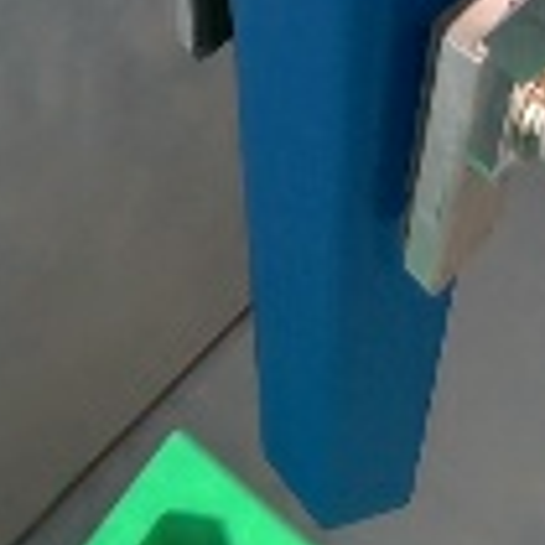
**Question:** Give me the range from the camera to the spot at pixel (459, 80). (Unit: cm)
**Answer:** About 11.5 cm.

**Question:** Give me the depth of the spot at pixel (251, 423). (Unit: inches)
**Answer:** It's about 18.9 in away.

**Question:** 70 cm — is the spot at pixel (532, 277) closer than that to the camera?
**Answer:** Yes.

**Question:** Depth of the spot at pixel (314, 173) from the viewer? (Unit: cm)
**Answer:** Around 14.7 cm.

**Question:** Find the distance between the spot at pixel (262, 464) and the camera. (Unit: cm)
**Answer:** Close to 46.5 cm.

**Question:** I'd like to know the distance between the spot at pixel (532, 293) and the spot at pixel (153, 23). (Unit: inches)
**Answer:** Just about 10.9 in.

